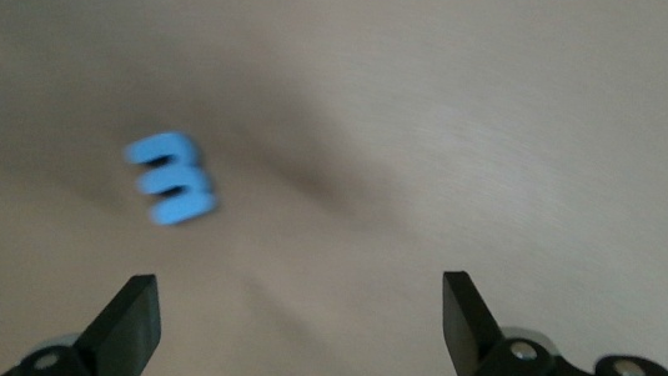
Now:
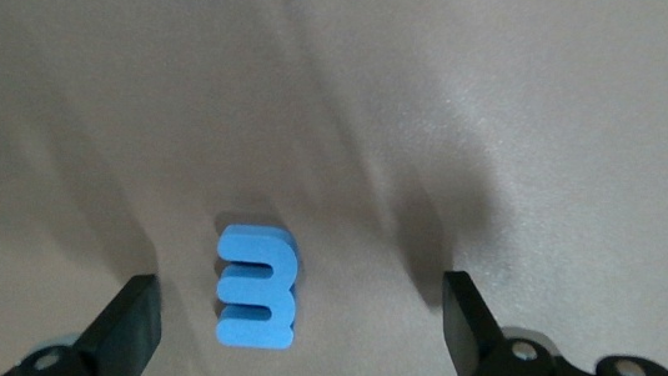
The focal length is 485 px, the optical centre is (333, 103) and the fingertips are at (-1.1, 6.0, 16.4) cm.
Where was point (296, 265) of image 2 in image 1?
[195, 148]
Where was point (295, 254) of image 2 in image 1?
[192, 141]
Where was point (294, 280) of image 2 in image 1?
[194, 157]
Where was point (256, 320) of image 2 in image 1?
[178, 196]
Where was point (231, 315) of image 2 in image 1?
[159, 200]
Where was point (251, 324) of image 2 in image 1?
[175, 200]
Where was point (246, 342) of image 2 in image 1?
[177, 216]
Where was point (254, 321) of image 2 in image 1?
[177, 198]
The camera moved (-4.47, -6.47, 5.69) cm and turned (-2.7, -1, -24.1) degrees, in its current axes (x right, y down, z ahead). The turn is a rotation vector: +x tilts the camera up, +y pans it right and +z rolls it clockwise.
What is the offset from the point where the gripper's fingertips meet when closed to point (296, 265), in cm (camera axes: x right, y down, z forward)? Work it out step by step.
Same point in image 1: (195, 148)
Lens distortion: small
With the camera's turn undone = (195, 148) rotated by (2.7, 1, 24.1) degrees = (202, 67)
Parallax in y = 67 - 265 = -198 px
Pixels from centre = 67 - 103 = -36 px
Depth = (focal length × move down - pixels from centre × move ahead) / parallax = (485 × (-6.47) - (-36) × 5.69) / (-198) = (-3137.95 - (-204.84)) / (-198) = -2933.11 / (-198) = 14.8 cm
Right of the camera = (x - centre x) × depth / focal length = (296 - 333) × 14.8 / 485 = -1.1 cm
Down from the camera = (y - centre y) × depth / focal length = (265 - 103) × 14.8 / 485 = 4.9 cm
From the fingertips = (right, down, depth) - fingertips = (-1.1, 4.9, 14.8) - (-1.1, 6.0, 16.4) = (0.0, -1.1, -1.6) cm
Is that point where the fingertips would close? maybe
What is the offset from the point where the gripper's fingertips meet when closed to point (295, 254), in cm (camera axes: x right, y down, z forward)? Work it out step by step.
Same point in image 1: (192, 141)
Lens distortion: small
With the camera's turn undone = (192, 141) rotated by (2.7, 1, 24.1) degrees = (202, 60)
Parallax in y = 60 - 254 = -194 px
Pixels from centre = 60 - 103 = -43 px
Depth = (focal length × move down - pixels from centre × move ahead) / parallax = (485 × (-6.47) - (-43) × 5.69) / (-194) = (-3137.95 - (-244.67)) / (-194) = -2893.28 / (-194) = 14.9 cm
Right of the camera = (x - centre x) × depth / focal length = (295 - 333) × 14.9 / 485 = -1.2 cm
Down from the camera = (y - centre y) × depth / focal length = (254 - 103) × 14.9 / 485 = 4.6 cm
From the fingertips = (right, down, depth) - fingertips = (-1.2, 4.6, 14.9) - (-1.1, 6.0, 16.4) = (-0.1, -1.4, -1.5) cm
Is that point where the fingertips would close? maybe
